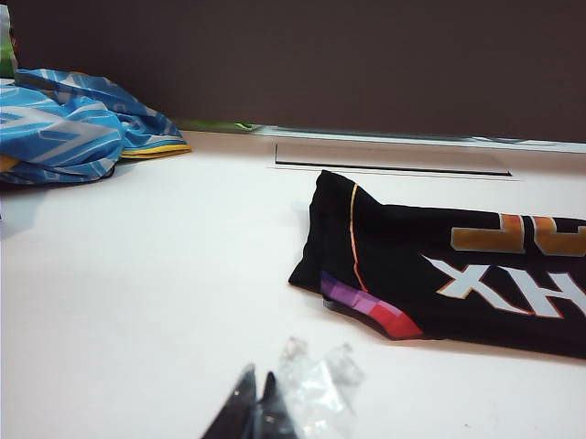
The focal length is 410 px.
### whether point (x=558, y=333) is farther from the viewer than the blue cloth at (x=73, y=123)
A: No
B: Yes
A: No

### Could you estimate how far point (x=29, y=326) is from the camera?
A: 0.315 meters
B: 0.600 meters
A: 0.315 meters

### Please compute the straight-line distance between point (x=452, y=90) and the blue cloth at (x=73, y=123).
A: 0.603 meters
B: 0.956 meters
A: 0.603 meters

